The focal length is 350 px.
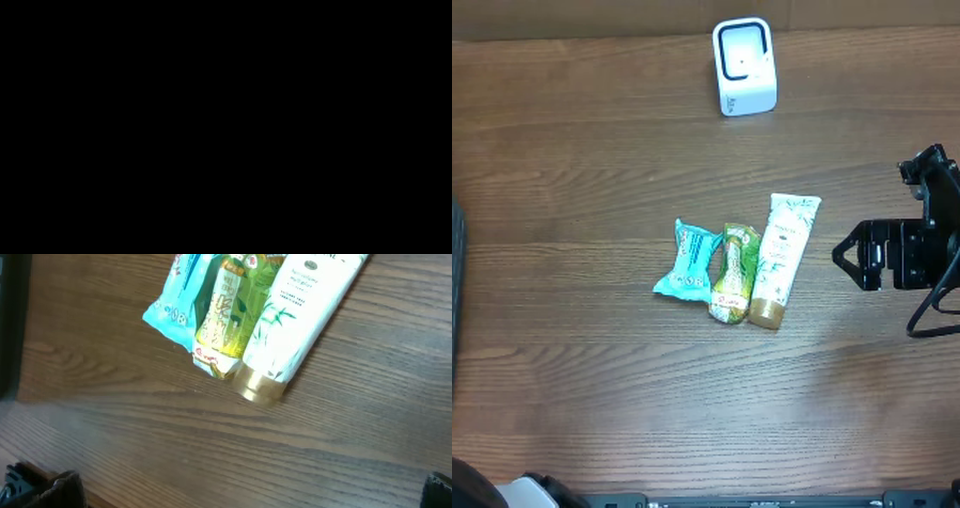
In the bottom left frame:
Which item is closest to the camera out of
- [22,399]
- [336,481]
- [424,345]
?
[424,345]

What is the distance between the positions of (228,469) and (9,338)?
41.8 cm

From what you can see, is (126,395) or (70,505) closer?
(70,505)

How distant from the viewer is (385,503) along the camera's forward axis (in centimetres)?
29.7

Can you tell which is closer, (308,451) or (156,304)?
(308,451)

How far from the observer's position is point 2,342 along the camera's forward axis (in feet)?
1.815

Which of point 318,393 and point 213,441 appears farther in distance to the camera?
point 213,441

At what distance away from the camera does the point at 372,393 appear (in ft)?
0.979

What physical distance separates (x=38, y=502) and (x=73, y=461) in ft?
1.604

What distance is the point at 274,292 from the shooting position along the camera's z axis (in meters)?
0.304

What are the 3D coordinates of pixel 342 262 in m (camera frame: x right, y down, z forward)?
(0.098, -0.100, 0.280)

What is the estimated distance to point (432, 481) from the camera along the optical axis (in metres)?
0.087

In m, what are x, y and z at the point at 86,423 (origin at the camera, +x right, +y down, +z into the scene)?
(-0.196, 0.059, 0.506)

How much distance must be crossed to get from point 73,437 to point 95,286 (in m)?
0.219

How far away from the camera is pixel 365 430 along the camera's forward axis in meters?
0.304

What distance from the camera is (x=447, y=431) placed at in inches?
10.56

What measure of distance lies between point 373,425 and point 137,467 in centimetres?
29.8

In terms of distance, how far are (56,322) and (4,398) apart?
191mm

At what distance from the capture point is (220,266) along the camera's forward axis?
31.6cm

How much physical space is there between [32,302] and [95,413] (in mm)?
224

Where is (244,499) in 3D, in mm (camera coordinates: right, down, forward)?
(20, 125, 373)

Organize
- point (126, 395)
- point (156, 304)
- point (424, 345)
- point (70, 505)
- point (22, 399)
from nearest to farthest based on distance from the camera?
point (70, 505)
point (424, 345)
point (156, 304)
point (126, 395)
point (22, 399)

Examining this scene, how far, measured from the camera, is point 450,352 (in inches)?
10.40
